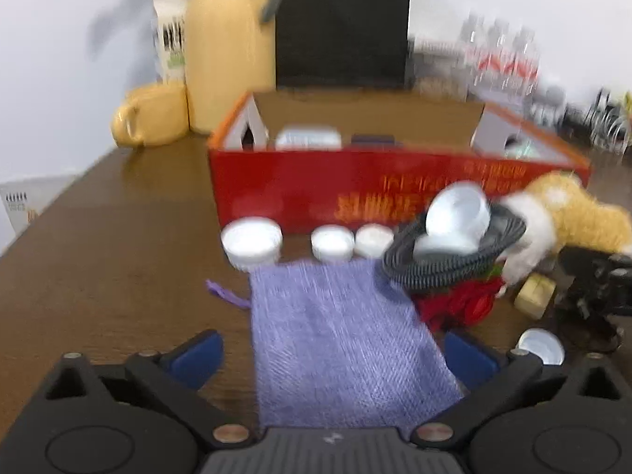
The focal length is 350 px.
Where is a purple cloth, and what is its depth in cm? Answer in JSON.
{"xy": [345, 352], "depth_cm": 16.9}
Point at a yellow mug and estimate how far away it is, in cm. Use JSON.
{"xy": [153, 112], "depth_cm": 41.9}
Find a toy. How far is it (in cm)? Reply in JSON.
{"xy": [562, 215], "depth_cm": 19.8}
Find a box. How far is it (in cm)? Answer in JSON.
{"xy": [353, 186], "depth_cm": 24.1}
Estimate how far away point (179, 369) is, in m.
0.099
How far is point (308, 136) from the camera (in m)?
0.325
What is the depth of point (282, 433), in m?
0.059
